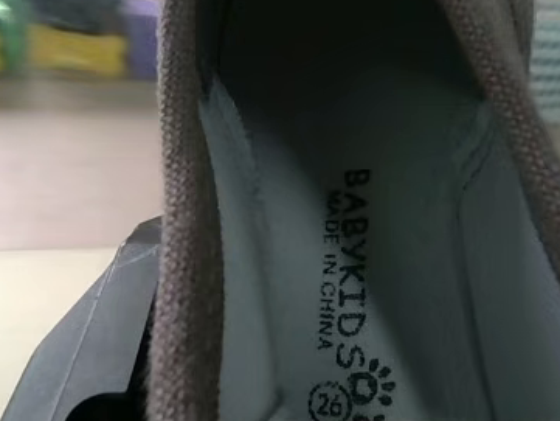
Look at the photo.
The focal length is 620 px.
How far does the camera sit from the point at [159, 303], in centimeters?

5.8 cm.

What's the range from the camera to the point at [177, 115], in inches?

2.7 in.

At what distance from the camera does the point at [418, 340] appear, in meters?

0.105 m.

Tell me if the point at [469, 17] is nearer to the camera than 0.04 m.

No.

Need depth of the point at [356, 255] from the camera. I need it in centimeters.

11.1 cm.

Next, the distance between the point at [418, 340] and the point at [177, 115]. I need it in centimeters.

6.1 cm.

